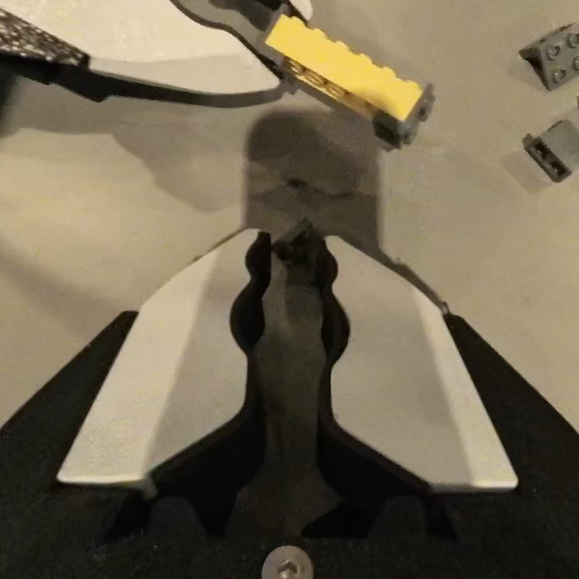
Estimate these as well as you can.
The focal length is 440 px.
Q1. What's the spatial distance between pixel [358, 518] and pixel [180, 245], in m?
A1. Roughly 0.112 metres.

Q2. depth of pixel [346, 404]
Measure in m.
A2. Roughly 0.075 metres.

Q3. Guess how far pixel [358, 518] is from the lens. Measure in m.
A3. Roughly 0.147 metres.

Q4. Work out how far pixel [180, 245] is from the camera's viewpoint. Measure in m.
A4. Roughly 0.163 metres.

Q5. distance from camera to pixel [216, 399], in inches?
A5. Roughly 3.0 inches.

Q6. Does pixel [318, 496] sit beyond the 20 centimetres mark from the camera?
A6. Nope.

